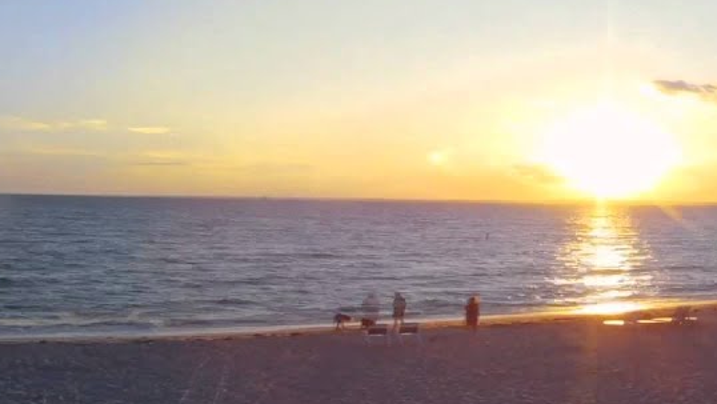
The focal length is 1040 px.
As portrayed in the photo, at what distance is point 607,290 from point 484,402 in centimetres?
3086

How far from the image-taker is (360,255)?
6901 centimetres

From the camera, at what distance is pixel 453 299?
42196 millimetres

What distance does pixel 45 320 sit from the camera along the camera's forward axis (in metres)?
33.1

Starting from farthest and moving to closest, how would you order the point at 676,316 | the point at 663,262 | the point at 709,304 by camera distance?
the point at 663,262, the point at 709,304, the point at 676,316

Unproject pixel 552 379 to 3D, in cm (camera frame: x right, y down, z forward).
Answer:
(380, 348, 2048)

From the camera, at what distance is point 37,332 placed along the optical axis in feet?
97.7

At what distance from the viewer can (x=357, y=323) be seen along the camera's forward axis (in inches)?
1231

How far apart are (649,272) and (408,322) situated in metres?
32.2

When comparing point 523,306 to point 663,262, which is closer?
point 523,306

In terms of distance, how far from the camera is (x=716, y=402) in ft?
61.3

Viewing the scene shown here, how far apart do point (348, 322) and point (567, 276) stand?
28.8m

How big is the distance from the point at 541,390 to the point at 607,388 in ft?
4.21

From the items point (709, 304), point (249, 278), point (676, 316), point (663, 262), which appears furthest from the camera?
point (663, 262)

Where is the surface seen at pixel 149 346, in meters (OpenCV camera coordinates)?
(-4.76, 3.29, 23.66)

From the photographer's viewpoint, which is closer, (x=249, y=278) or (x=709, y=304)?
(x=709, y=304)

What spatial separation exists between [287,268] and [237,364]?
1374 inches

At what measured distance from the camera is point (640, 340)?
25.7m

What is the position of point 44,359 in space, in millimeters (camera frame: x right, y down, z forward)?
(-6517, 3267, 21490)

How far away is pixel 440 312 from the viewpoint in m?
37.1

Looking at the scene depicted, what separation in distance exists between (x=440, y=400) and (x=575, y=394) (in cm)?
260

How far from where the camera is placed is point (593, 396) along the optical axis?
745 inches

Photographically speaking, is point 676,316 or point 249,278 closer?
point 676,316
